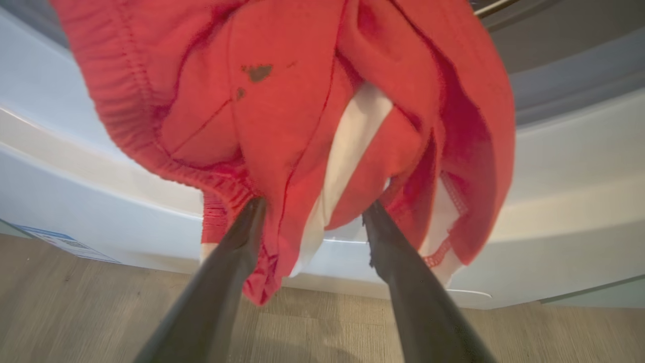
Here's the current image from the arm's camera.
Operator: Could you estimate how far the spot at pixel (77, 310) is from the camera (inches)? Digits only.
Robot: 13
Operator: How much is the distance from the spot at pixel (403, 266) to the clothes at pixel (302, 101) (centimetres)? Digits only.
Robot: 6
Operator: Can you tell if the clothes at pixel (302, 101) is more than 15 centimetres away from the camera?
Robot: no
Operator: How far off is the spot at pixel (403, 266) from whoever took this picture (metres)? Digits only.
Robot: 0.07
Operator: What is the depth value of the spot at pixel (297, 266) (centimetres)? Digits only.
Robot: 12
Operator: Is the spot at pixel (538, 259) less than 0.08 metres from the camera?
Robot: no
